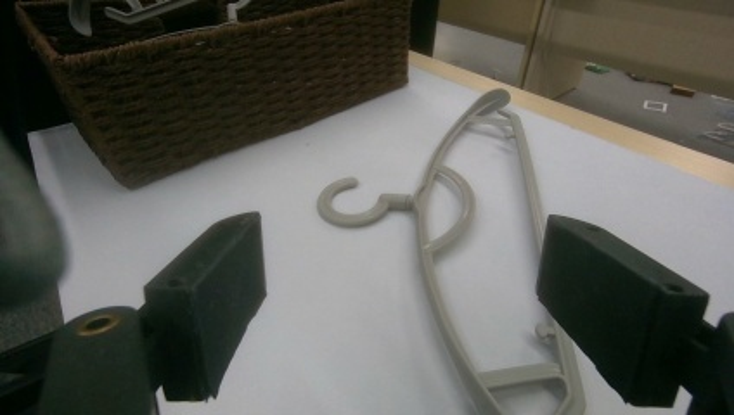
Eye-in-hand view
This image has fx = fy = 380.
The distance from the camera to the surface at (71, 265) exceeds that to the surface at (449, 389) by 0.077 m.
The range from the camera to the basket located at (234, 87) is 0.368 m.
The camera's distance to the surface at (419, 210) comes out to 0.308 m.
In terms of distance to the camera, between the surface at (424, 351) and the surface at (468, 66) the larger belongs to the surface at (468, 66).
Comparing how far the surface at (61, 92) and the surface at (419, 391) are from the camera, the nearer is the surface at (419, 391).
